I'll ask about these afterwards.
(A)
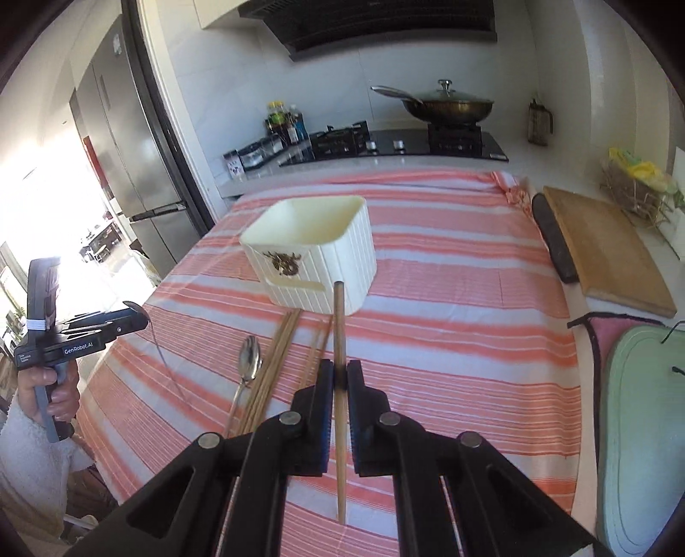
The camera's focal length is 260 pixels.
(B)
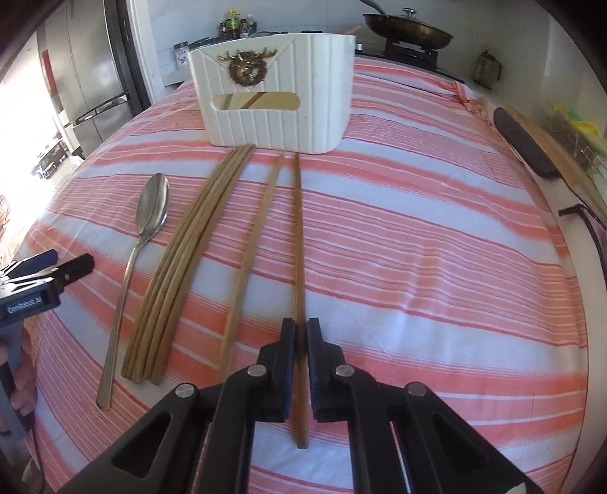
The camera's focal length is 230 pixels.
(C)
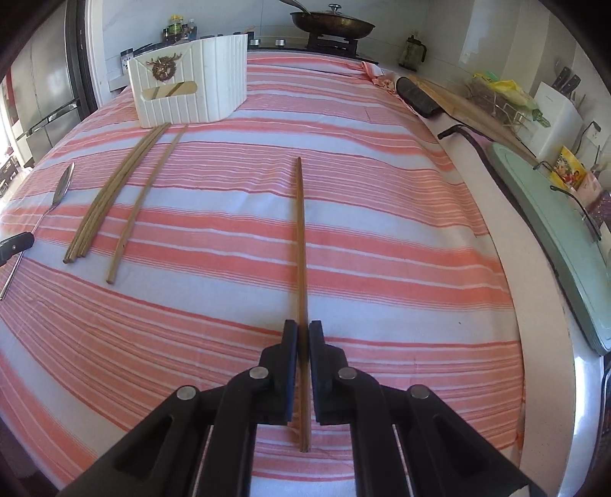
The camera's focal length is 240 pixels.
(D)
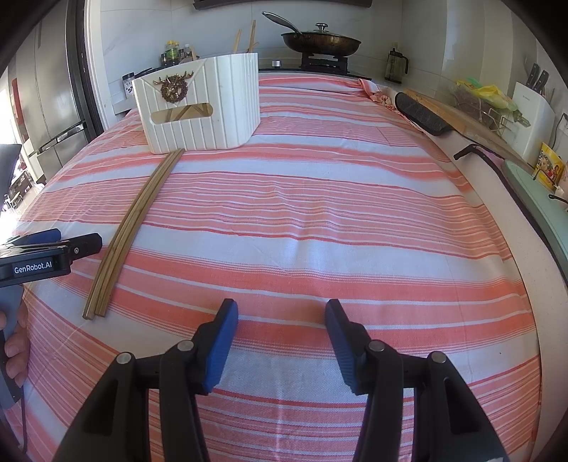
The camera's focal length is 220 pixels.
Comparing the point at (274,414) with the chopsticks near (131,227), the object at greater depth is the chopsticks near (131,227).
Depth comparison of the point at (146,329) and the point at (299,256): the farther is the point at (299,256).
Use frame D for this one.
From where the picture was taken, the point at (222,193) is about 7.6 inches away.
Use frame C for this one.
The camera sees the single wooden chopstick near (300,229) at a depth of 6.4 inches.
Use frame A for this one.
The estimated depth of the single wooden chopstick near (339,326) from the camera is 5.0 inches.
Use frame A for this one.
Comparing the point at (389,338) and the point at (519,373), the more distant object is the point at (389,338).
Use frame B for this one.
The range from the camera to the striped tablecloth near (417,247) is 5.9 inches.
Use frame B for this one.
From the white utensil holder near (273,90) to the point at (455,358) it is 9.7 inches.
